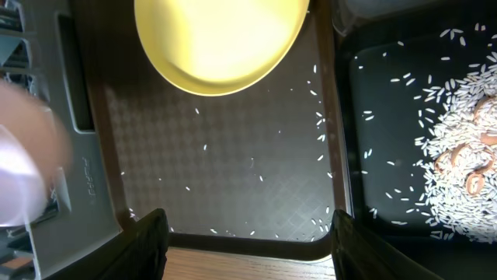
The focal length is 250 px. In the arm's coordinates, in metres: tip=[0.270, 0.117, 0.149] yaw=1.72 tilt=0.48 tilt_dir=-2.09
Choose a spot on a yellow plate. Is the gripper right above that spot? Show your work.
Yellow plate: pixel (216, 42)
Going straight down, the gripper lands at: (310, 155)
Error right in the image ≈ -0.097 m
Error up in the image ≈ 0.111 m
Image right, in the arm's axes = (cos(yaw), sin(yaw)) = (cos(1.72), sin(1.72)) = (-0.149, 0.989)
Image up, in the arm's axes = (-sin(yaw), cos(yaw)) = (-0.989, -0.149)
Move = error right * image right + error up * image up = -0.097 * (-0.149, 0.989) + 0.111 * (-0.989, -0.149) = (-0.095, -0.112) m
Target = tip + move = (0.270, 0.117) + (-0.095, -0.112) = (0.175, 0.005) m
Length of the move = sqrt((-0.095)^2 + (-0.112)^2) = 0.147 m
Lined up (within 0.02 m)? 0.147 >= 0.02, so no
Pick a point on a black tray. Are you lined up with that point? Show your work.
Black tray: pixel (368, 92)
Going straight down, the gripper lands at: (310, 155)
Error right in the image ≈ 0.047 m
Error up in the image ≈ 0.058 m
Image right, in the arm's axes = (cos(yaw), sin(yaw)) = (cos(1.72), sin(1.72)) = (-0.149, 0.989)
Image up, in the arm's axes = (-sin(yaw), cos(yaw)) = (-0.989, -0.149)
Move = error right * image right + error up * image up = 0.047 * (-0.149, 0.989) + 0.058 * (-0.989, -0.149) = (-0.064, 0.038) m
Target = tip + move = (0.270, 0.117) + (-0.064, 0.038) = (0.206, 0.155) m
Length of the move = sqrt((-0.064)^2 + 0.038^2) = 0.074 m
Lined up (within 0.02 m)? 0.074 >= 0.02, so no
